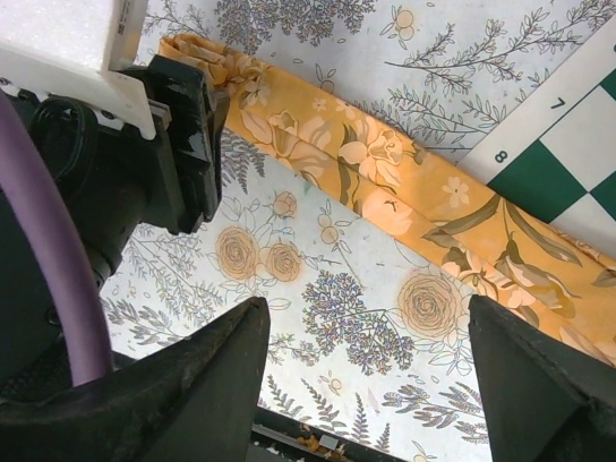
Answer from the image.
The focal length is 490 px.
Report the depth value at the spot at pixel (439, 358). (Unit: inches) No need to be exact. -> It's 11 in away.
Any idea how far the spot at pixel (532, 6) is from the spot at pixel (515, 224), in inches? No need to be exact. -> Approximately 4 in.
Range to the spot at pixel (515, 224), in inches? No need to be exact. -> It's 10 in away.
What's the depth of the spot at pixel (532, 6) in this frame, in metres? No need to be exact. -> About 0.24 m.
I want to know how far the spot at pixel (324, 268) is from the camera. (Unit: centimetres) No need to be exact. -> I'd say 32 cm.
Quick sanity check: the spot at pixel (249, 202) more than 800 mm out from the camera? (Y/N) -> N.
